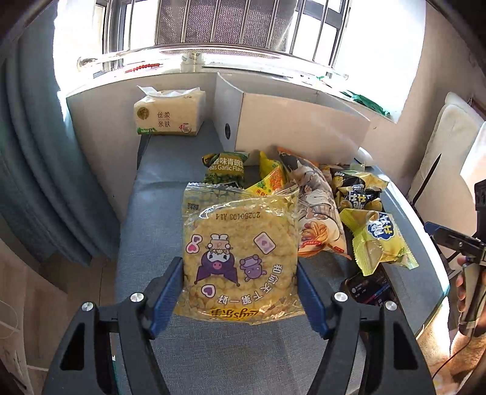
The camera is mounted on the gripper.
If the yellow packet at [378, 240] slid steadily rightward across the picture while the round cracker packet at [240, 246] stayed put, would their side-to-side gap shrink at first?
no
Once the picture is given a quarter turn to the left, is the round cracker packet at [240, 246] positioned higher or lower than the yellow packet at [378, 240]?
lower
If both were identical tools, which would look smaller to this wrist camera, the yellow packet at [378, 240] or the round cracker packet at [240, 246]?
the yellow packet
